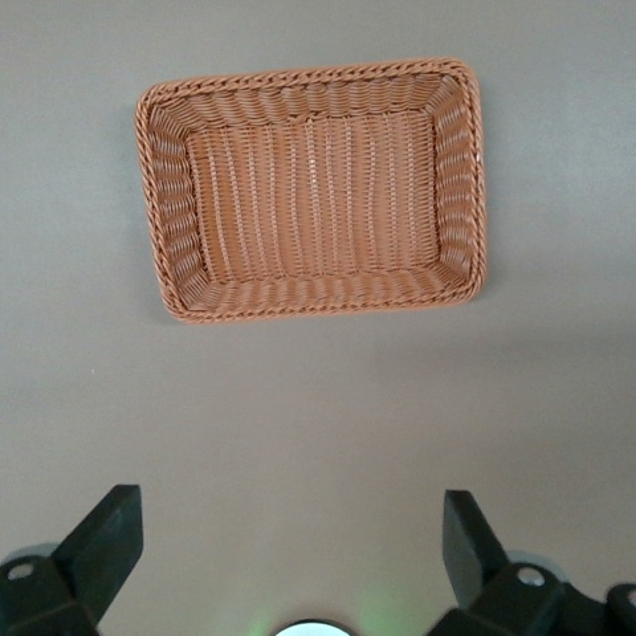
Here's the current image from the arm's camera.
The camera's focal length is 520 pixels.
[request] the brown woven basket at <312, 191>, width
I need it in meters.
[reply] 0.245
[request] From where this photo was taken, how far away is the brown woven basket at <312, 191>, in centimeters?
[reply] 58.3
